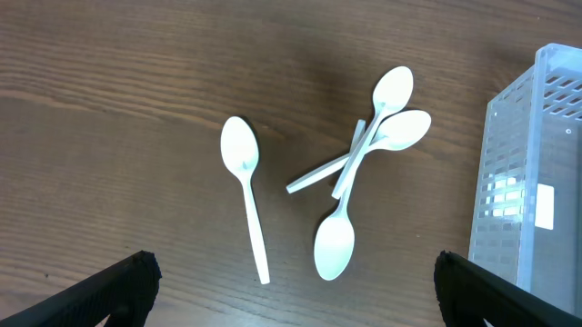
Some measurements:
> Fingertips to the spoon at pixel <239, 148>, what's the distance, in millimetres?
approx. 220 mm
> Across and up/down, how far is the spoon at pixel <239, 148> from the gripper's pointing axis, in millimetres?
left 54 mm, down 46 mm
